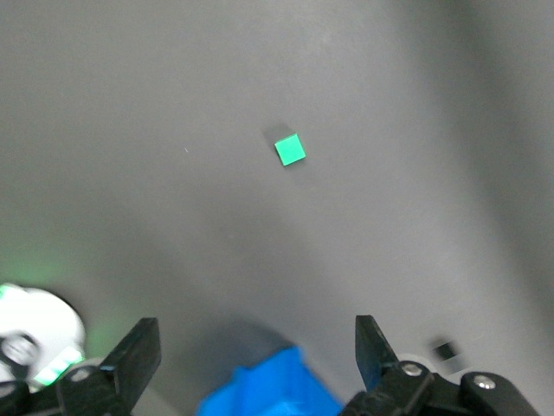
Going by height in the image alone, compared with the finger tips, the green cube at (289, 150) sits higher.
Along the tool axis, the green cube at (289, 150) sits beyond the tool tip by 35.9 centimetres.
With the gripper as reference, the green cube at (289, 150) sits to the right.
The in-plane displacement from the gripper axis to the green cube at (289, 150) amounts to 2.5 centimetres right and 12.4 centimetres up.
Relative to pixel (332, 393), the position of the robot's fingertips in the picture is higher.
